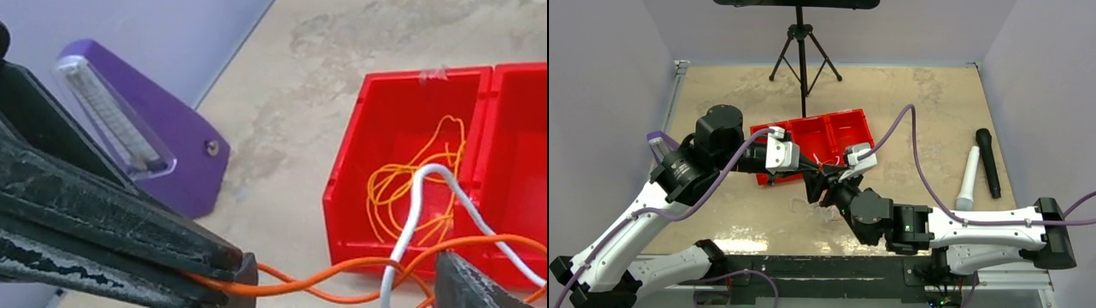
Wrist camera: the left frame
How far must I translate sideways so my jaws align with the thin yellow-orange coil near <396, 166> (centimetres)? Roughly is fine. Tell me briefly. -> About 5 cm to the right.
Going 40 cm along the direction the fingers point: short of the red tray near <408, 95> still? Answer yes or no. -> No.
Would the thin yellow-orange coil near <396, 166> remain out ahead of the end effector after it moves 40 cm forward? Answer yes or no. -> No.
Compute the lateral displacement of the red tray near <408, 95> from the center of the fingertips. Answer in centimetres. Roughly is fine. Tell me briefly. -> Should be 6 cm to the right.
